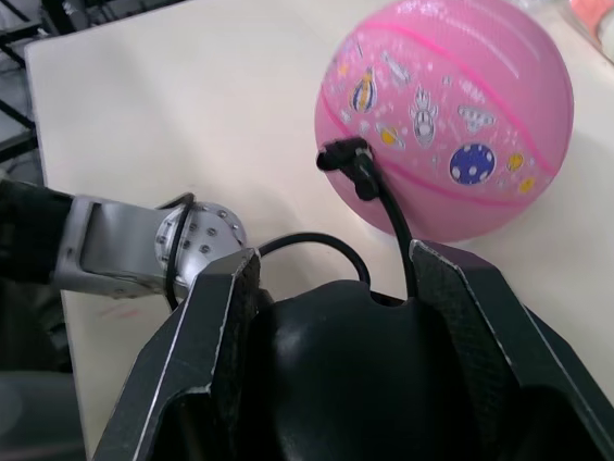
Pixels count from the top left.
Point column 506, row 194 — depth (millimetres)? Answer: Point column 506, row 194 sits about 262 millimetres away.
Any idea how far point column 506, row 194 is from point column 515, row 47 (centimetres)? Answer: Around 8.5 centimetres, point to point.
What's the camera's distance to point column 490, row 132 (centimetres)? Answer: Somewhere near 23.9 centimetres.
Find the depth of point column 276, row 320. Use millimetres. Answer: Maybe 84 millimetres.
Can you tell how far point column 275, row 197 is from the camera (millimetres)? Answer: Around 403 millimetres.
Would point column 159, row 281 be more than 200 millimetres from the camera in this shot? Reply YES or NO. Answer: YES
